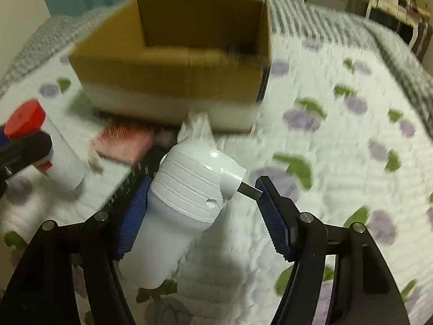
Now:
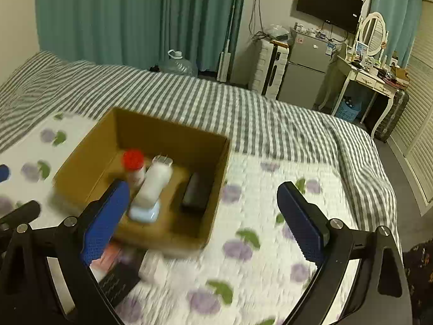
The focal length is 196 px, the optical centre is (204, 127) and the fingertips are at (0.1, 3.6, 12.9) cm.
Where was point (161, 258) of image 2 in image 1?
[207, 122]
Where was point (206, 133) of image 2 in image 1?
out of view
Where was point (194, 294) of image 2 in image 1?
[262, 172]
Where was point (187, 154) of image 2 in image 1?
[220, 33]
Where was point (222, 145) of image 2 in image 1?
[258, 11]
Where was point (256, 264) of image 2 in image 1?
[328, 136]
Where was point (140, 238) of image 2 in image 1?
[179, 85]
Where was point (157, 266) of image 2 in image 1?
[204, 127]
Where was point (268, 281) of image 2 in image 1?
[348, 155]
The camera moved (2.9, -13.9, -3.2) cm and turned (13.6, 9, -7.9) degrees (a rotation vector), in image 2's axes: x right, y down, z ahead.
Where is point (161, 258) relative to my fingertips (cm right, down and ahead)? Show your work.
Match in image 1: (207, 122)
Lens distortion: too large to triangulate
Depth by eye: about 21.3 cm
Right of the camera: about -5.7 cm
Down from the camera: about 17.5 cm
From the fingertips = (right, down, depth) - fingertips = (-5.7, 17.5, 21.3) - (0.1, 3.6, 12.9) = (-5.8, 13.9, 8.4) cm
Between the fingers? no
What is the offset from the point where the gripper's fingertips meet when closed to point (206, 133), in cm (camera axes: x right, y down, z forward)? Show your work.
Match in image 1: out of view, so can't triangulate
Depth by eye: about 32.7 cm
Right of the camera = (x - centre x) * depth / focal length = (206 - 204) * 32.7 / 196 = 0.3 cm
Down from the camera = (y - centre y) * depth / focal length = (133 - 127) * 32.7 / 196 = 1.0 cm
From the fingertips = (right, down, depth) - fingertips = (0.3, 1.0, 32.7) - (0.1, 3.6, 12.9) = (0.2, -2.6, 19.8) cm
Between the fingers? no
